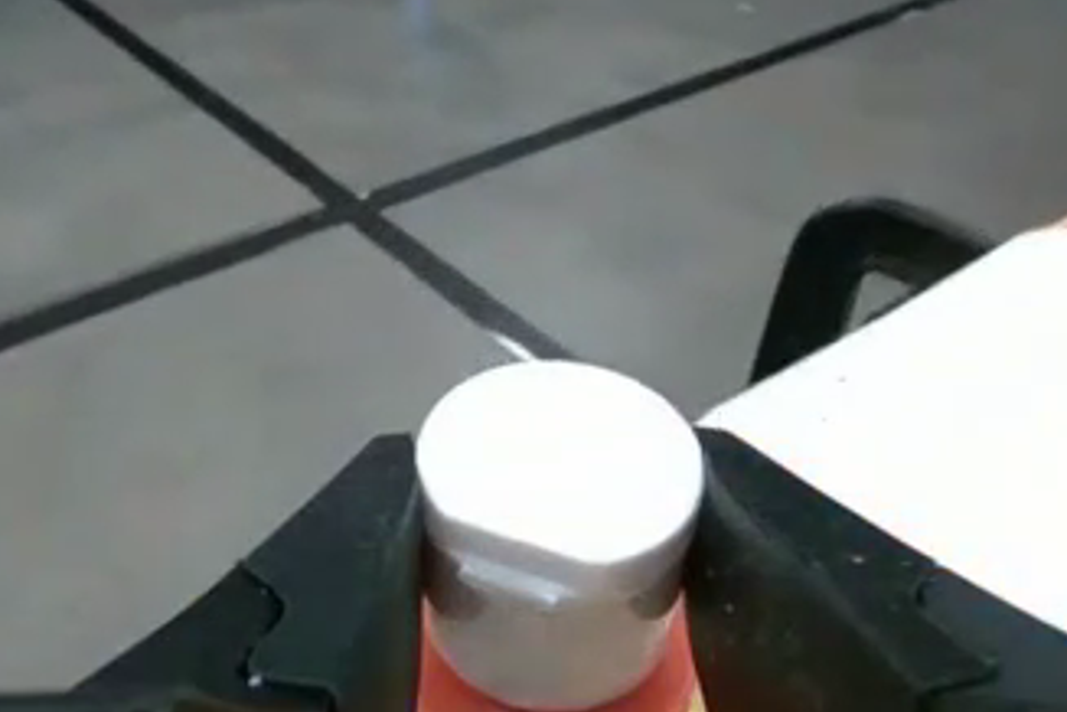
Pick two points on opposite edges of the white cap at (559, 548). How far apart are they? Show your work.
True size: about 3.2 cm
Opposite edges: (559, 364), (559, 710)
Apparent size = 710 - 364 = 346 px
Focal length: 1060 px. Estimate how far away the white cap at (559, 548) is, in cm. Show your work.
Depth = focal length * true size / apparent size = 1060 * 3.2 / 346 = 9.8 cm
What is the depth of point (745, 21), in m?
3.080
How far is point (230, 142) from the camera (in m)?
2.368
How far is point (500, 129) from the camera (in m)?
2.473
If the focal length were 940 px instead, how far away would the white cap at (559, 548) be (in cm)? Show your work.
Depth = focal length * true size / apparent size = 940 * 3.2 / 346 = 8.7 cm
